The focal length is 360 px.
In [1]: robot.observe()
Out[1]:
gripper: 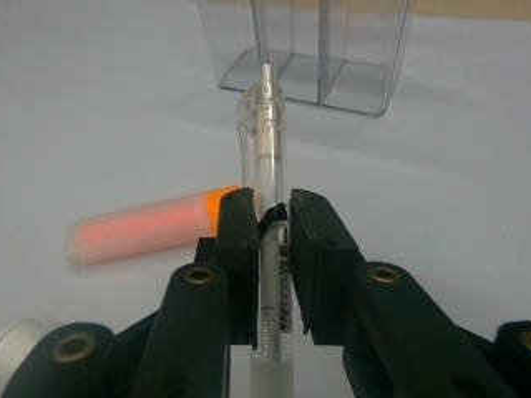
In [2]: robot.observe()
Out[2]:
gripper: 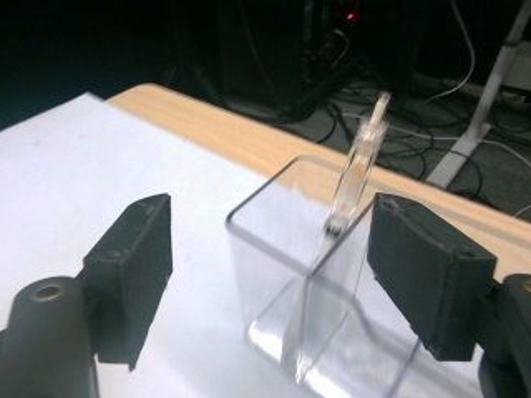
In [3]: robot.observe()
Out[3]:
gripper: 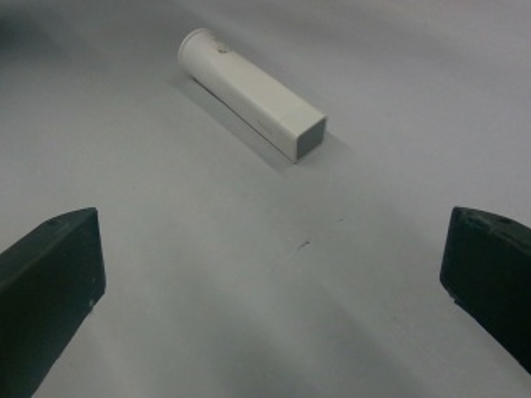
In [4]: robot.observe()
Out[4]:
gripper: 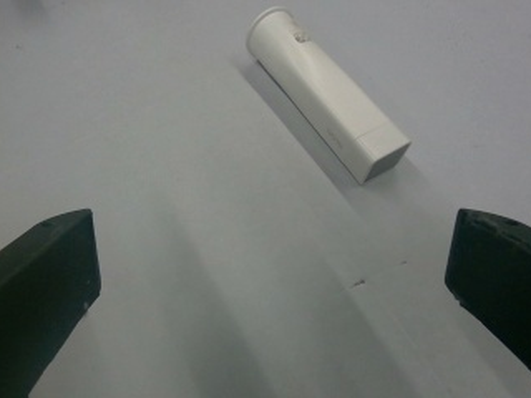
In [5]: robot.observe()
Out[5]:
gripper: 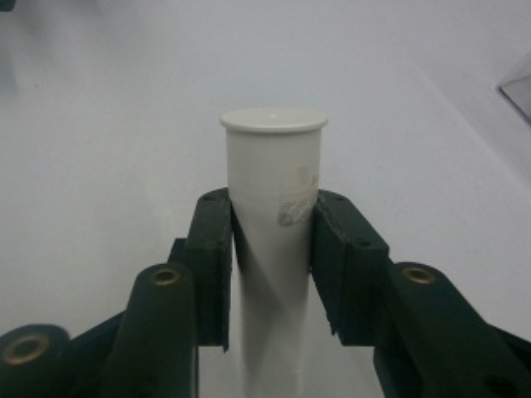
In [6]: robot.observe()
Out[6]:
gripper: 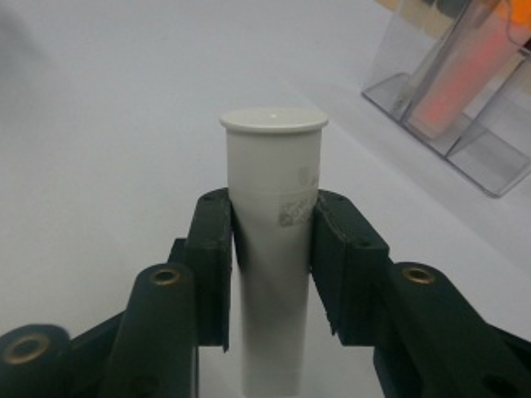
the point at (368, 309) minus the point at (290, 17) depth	-27.7cm
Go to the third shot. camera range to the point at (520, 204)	15.2cm
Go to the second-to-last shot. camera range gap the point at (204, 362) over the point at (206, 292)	8.2cm
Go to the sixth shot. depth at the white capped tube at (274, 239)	9.2cm
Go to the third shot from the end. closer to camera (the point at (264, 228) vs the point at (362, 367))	the point at (362, 367)
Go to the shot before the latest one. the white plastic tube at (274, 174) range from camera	8.5cm
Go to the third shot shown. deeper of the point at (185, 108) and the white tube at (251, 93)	the point at (185, 108)
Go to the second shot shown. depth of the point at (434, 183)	127.8cm
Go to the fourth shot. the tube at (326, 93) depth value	14.8cm
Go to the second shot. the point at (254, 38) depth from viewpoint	140.6cm
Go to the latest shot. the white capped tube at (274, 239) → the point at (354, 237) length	2.1cm
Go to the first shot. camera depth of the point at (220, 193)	19.3cm
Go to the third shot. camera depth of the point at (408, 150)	17.1cm
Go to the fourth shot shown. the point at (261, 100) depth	17.5cm
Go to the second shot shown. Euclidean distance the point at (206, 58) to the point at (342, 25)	72.5cm
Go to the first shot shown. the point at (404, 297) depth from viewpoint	6.5cm
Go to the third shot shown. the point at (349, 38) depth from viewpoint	21.7cm
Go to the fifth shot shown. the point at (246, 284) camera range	9.7cm
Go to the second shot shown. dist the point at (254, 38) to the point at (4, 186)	125.3cm
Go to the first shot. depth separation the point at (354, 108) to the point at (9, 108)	5.5cm
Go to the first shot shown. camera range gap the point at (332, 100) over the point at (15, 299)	5.8cm
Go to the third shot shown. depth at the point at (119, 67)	22.1cm
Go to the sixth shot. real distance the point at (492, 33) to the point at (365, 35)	16.7cm
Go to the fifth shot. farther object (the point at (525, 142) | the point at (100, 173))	the point at (525, 142)
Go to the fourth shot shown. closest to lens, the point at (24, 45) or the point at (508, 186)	the point at (508, 186)
